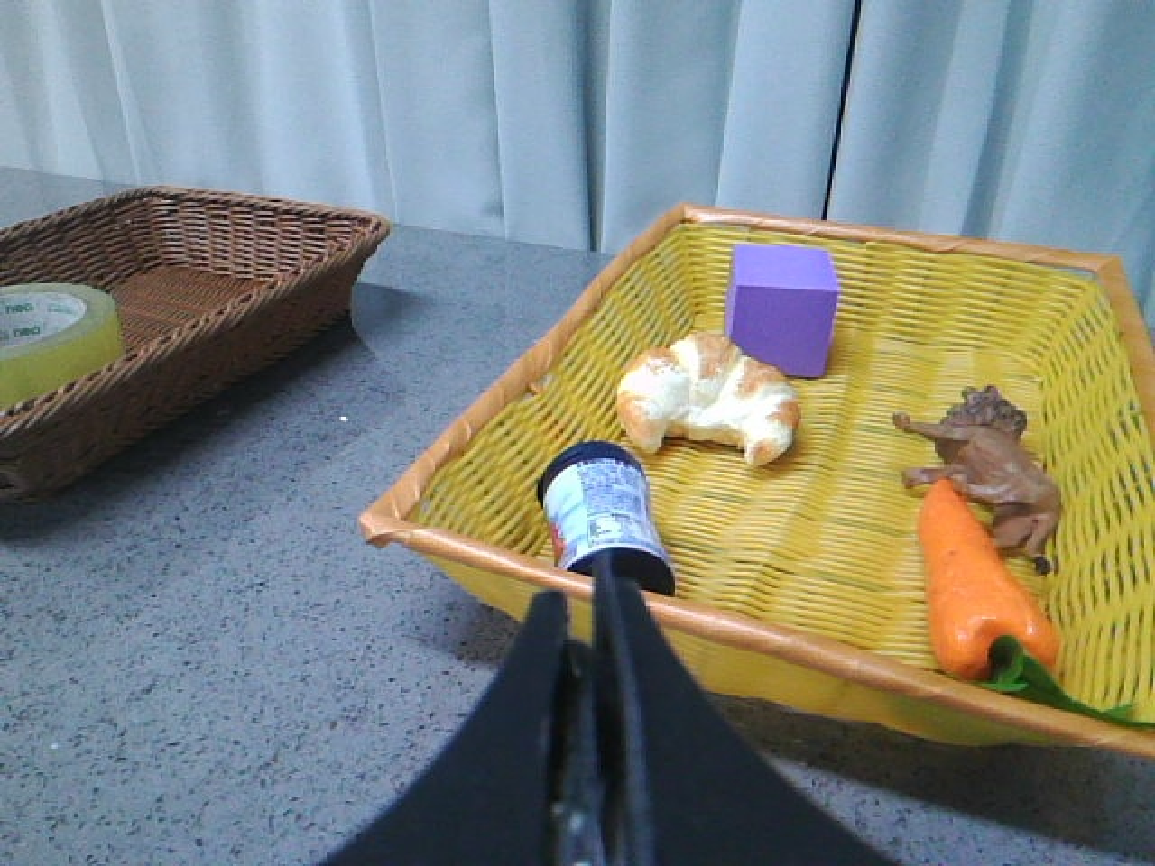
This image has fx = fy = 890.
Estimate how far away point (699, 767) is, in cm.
7.3
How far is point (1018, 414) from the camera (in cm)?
46.3
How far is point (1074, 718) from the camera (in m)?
0.261
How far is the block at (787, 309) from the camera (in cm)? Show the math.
Real span: about 6.2 cm
Edge pixels: (728, 301), (834, 316)
Span in the image = sqrt((834 - 728)^2 + (316 - 301)^2) = 107 px
Distance = focal length * real span / span in the image = 890 * 6.2 / 107 = 51.6 cm
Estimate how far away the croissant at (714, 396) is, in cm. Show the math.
Real span: about 9.4 cm
Edge pixels: (620, 385), (799, 406)
Span in the image = sqrt((799 - 620)^2 + (406 - 385)^2) = 180 px
Distance = focal length * real span / span in the image = 890 * 9.4 / 180 = 46.5 cm
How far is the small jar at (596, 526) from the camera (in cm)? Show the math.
Real span: about 4.0 cm
Edge pixels: (553, 539), (648, 512)
Span in the image = sqrt((648 - 553)^2 + (539 - 512)^2) = 99 px
Distance = focal length * real span / span in the image = 890 * 4.0 / 99 = 36.0 cm
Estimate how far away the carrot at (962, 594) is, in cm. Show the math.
Real span: about 3.6 cm
Edge pixels: (929, 618), (1006, 565)
Span in the image = sqrt((1006 - 929)^2 + (618 - 565)^2) = 93 px
Distance = focal length * real span / span in the image = 890 * 3.6 / 93 = 34.5 cm
